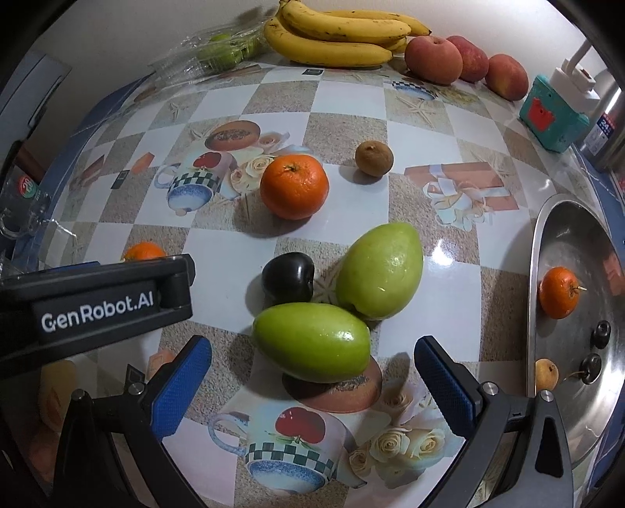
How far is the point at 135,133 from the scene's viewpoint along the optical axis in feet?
0.666

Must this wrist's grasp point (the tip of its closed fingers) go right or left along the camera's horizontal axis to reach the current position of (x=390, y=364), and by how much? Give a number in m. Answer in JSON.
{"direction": "right", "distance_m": 0.041}

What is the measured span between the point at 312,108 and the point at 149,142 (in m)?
0.179

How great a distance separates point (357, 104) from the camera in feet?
0.587

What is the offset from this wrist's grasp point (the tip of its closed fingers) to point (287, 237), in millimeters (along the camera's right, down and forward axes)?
(-15, -56, 15)

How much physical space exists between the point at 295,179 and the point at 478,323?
5.38 inches

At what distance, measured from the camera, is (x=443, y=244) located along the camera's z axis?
135 mm

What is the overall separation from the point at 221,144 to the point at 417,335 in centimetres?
20.6

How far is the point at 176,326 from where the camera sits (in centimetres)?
13.1

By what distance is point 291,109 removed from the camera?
18.2 cm

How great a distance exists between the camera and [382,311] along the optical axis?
0.328 feet

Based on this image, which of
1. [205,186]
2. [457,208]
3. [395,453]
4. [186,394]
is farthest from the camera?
[205,186]

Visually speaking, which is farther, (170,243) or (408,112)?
(408,112)

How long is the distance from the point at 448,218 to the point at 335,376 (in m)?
0.124

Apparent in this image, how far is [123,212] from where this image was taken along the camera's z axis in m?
0.166

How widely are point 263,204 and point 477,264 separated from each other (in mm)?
148

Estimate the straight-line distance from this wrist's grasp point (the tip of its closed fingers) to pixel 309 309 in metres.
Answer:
0.034

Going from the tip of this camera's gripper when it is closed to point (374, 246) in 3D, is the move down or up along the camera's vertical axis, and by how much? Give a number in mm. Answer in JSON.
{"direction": "up", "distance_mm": 46}

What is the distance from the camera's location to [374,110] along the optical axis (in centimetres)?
17.5

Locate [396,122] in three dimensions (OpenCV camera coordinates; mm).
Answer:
(73, -126, 170)

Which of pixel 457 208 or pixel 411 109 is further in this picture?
pixel 411 109

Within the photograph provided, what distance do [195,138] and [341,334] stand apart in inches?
8.41

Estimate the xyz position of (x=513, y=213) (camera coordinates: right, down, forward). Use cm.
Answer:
(16.2, -4.5, 13.8)

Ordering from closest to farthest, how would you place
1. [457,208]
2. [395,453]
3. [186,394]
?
[186,394] < [395,453] < [457,208]

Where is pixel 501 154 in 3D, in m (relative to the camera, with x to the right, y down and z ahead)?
(0.182, -0.109, 0.155)

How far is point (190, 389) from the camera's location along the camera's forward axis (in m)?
0.081

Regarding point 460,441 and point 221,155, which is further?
point 221,155
